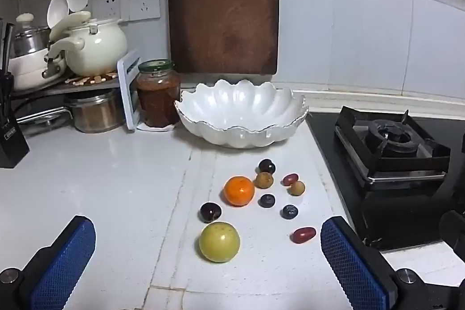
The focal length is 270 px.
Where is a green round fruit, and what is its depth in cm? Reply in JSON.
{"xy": [219, 240], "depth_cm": 29.3}
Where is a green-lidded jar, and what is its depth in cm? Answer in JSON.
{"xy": [157, 81], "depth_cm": 58.2}
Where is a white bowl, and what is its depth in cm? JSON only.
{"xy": [241, 115], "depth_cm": 66.4}
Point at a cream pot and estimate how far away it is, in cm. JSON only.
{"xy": [93, 47], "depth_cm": 55.0}
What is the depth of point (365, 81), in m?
0.671
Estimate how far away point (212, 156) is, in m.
0.518
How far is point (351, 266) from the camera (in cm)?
7.7
